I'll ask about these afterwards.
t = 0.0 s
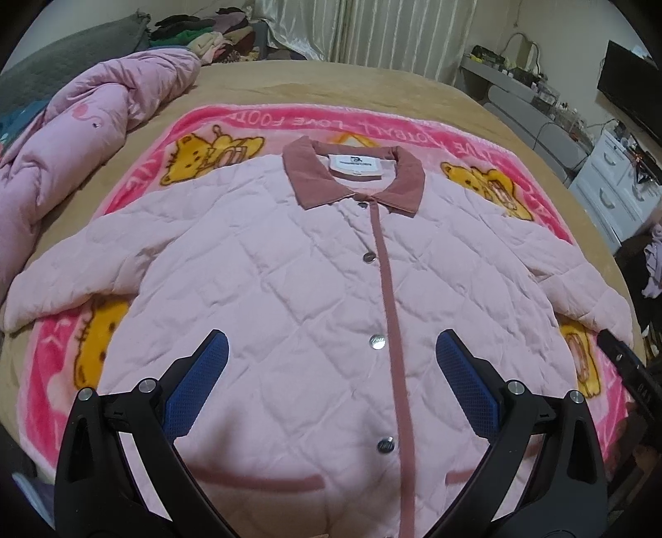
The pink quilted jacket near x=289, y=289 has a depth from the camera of 25.4 cm.
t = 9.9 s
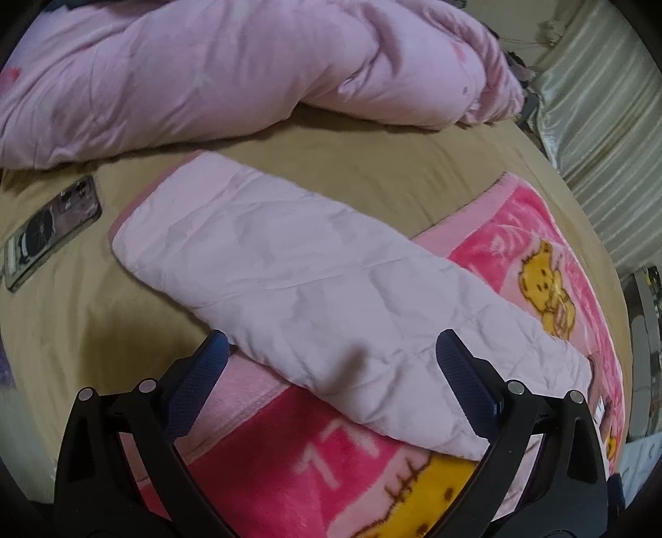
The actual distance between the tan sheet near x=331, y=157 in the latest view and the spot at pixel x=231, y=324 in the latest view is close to 23.9 cm.
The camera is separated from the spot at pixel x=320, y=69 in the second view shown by 19.7 cm.
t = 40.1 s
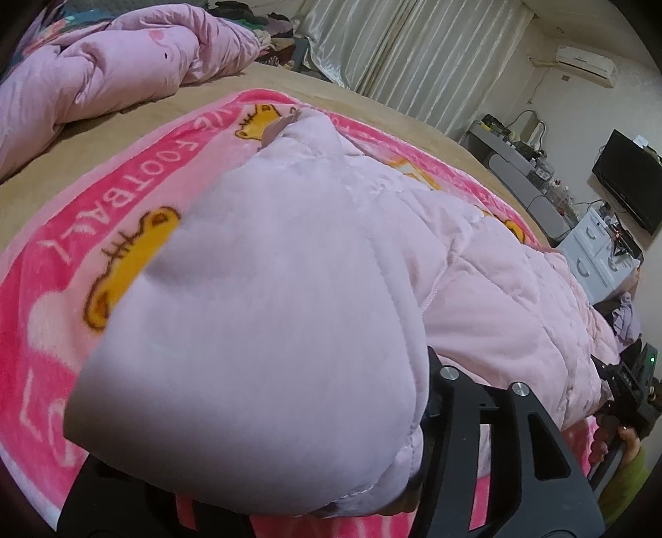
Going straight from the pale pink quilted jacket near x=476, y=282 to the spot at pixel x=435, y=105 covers 293.4 cm.
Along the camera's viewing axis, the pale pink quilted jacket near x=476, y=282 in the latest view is 13.3 cm out.
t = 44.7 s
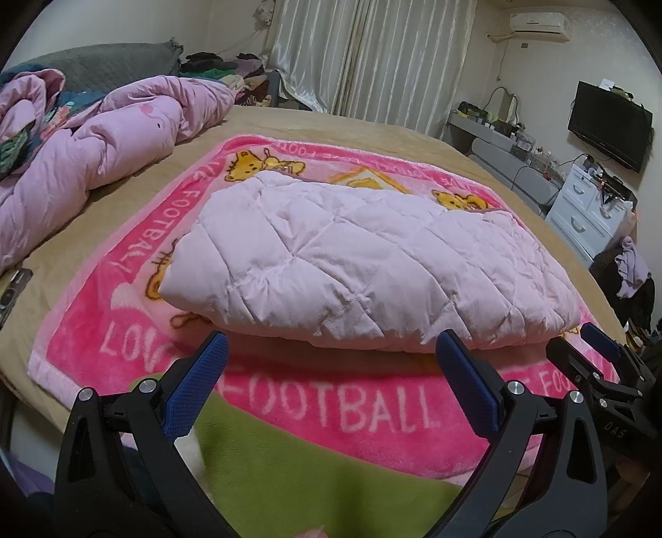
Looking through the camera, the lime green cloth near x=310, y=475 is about 14.5 cm away.
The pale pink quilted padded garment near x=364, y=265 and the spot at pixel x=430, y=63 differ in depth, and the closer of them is the pale pink quilted padded garment near x=364, y=265.
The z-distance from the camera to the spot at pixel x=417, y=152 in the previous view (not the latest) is 66.7 cm.
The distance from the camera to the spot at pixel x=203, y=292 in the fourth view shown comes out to 18.2 cm.
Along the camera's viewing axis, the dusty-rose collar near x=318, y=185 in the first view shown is 35.1 cm out.
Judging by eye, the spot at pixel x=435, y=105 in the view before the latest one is 223.8 cm from the camera.
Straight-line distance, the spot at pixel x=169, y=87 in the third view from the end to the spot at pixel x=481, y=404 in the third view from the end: 29.1 cm.
